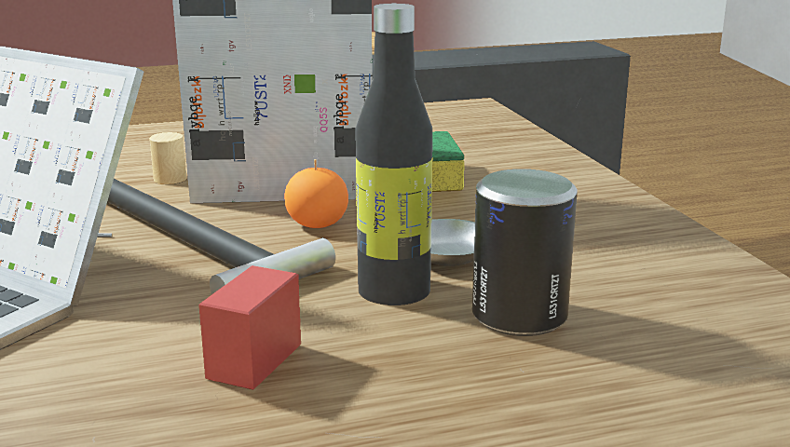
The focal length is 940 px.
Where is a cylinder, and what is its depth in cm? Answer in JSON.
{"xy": [168, 158], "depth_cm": 101.6}
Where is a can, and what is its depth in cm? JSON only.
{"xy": [523, 250], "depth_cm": 67.4}
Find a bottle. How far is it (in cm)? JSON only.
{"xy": [394, 169], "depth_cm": 71.0}
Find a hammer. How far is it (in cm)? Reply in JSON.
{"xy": [220, 239], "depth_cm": 81.9}
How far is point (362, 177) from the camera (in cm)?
72.5
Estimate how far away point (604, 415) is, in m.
0.604
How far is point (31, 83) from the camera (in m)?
0.795
